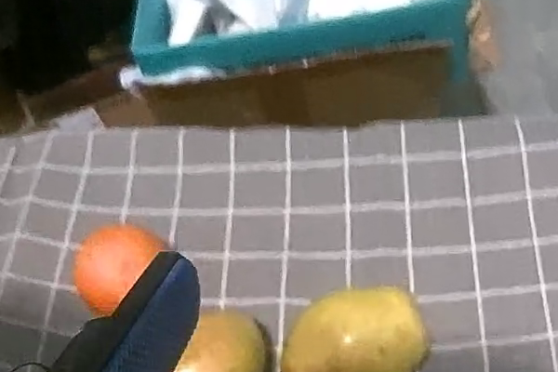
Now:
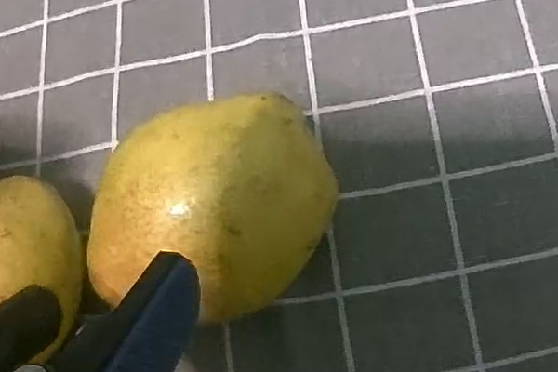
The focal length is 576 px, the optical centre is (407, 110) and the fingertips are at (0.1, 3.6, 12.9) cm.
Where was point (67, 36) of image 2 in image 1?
[247, 225]
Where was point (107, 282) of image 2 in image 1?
out of view
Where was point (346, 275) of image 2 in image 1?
out of view
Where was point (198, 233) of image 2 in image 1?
[362, 351]
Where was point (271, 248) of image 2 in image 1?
[397, 363]
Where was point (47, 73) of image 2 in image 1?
[231, 246]
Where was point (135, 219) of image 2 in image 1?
[328, 341]
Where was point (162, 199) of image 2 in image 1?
[347, 332]
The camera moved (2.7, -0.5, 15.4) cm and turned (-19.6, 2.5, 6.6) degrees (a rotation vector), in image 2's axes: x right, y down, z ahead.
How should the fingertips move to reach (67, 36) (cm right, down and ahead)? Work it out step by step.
In image 1: (247, 225)
Lens distortion: too large to triangulate
Depth by eye ≈ 21.8 cm
Right of the camera ≈ -14.8 cm
Down from the camera ≈ -3.2 cm
From the fingertips = (right, down, depth) − fingertips = (-14.8, -3.2, 21.8) − (0.1, 3.6, 12.9) = (-14.9, -6.8, 8.9) cm
Between the fingers? no
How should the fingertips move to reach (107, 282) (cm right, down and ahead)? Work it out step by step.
In image 1: out of view, so can't triangulate
Depth by eye ≈ 14.1 cm
Right of the camera ≈ -8.4 cm
Down from the camera ≈ 4.8 cm
From the fingertips = (right, down, depth) − fingertips = (-8.4, 4.8, 14.1) − (0.1, 3.6, 12.9) = (-8.5, 1.2, 1.2) cm
Between the fingers? no
